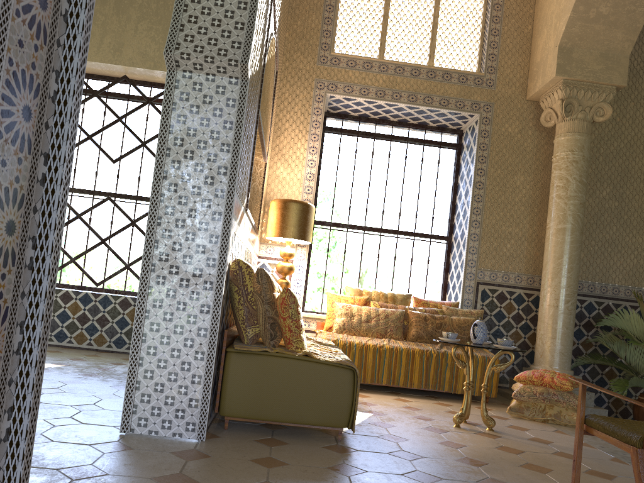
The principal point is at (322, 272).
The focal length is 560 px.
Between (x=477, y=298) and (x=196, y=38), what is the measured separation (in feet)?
22.8

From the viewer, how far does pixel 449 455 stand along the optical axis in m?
5.13

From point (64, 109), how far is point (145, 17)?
980cm

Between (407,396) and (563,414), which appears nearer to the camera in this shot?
(563,414)

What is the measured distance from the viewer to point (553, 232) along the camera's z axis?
928 centimetres

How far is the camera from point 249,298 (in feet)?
17.6

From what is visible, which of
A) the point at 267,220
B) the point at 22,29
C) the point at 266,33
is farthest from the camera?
the point at 267,220

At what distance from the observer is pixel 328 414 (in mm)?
5096

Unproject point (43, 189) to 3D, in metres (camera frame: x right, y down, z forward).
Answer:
(-0.63, -0.19, 1.26)

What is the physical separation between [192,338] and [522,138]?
308 inches

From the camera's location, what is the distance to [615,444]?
382cm

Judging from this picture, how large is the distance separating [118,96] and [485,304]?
7.72 meters

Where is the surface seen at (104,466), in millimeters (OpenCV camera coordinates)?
(-1472, 1317, 3772)

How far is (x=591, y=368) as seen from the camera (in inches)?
395

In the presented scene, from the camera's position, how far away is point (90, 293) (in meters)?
9.52

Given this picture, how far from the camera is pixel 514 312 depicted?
32.7 feet

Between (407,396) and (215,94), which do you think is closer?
(215,94)

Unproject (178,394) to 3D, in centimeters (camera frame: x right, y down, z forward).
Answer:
(-120, 101, 465)

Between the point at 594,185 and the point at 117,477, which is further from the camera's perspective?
the point at 594,185

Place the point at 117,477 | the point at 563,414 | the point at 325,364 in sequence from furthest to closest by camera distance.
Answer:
the point at 563,414
the point at 325,364
the point at 117,477

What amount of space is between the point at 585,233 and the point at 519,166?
5.56ft

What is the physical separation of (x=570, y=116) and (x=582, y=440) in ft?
22.4

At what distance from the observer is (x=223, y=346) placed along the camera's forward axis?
5.07 m
